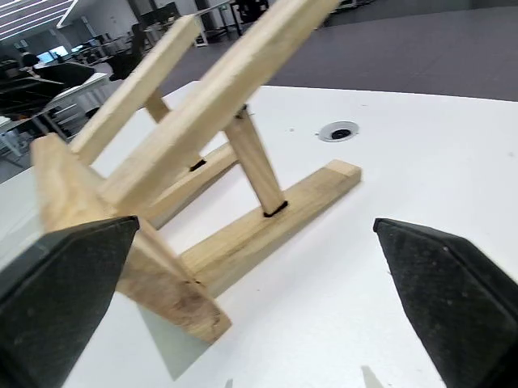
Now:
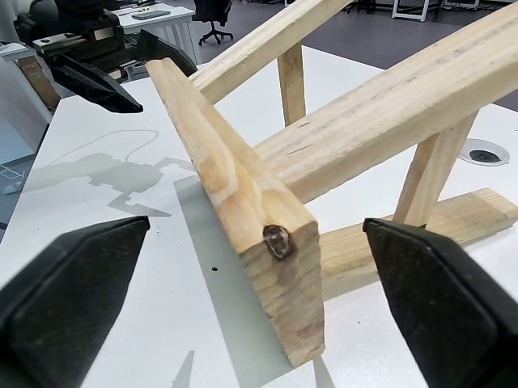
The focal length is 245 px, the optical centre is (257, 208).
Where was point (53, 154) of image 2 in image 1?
out of view
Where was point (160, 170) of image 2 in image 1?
hidden
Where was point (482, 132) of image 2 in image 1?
[337, 115]
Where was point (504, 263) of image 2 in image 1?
[353, 209]
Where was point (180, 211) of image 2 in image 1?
hidden
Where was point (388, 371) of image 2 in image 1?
[275, 316]
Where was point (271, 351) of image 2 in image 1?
[191, 337]
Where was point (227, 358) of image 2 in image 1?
[157, 357]
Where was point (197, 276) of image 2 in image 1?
[128, 304]
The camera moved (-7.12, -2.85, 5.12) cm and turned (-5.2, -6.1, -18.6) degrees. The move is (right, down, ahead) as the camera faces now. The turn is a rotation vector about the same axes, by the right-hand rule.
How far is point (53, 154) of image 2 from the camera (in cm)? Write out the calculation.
Match in image 1: out of view, so can't triangulate
Depth ≈ 41.8 cm
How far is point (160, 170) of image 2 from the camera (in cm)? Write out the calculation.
Match in image 1: hidden, so can't triangulate
Depth ≈ 35.0 cm
